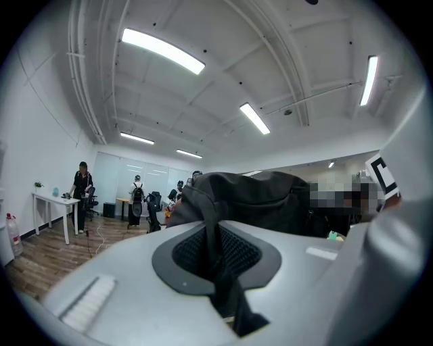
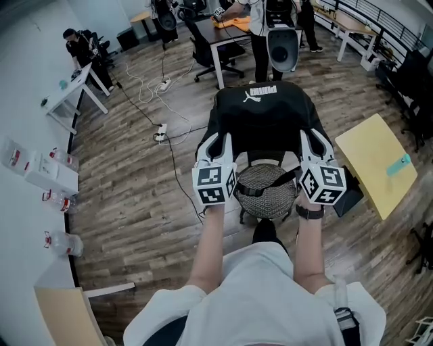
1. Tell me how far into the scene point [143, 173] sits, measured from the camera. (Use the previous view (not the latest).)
13.2 feet.
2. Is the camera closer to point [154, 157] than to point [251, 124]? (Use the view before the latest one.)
No.
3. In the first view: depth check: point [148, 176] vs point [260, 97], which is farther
Point [148, 176].
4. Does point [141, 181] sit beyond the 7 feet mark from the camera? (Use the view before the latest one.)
Yes.
